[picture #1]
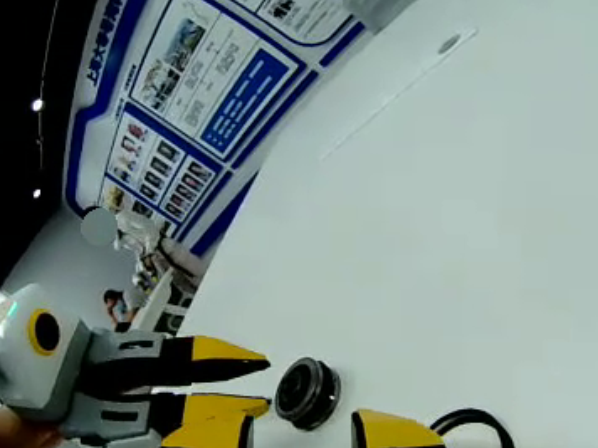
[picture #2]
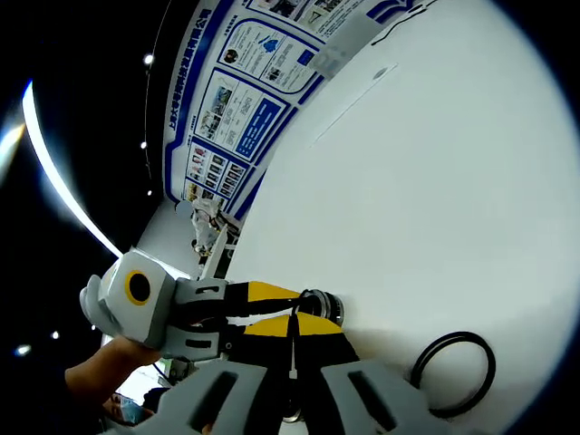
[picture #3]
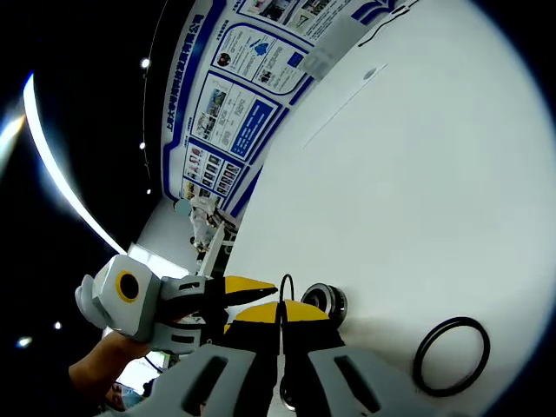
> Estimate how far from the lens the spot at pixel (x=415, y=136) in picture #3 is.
Approx. 12.8cm
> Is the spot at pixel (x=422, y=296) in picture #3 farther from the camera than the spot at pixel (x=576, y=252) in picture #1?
No
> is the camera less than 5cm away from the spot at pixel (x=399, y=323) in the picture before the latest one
No
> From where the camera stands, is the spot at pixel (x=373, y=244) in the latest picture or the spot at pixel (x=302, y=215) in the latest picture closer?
The spot at pixel (x=373, y=244) in the latest picture
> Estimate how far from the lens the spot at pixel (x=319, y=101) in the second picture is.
Approx. 66.2cm
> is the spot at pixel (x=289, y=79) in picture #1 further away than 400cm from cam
No
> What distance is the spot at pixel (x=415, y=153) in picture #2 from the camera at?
Approx. 13.3cm
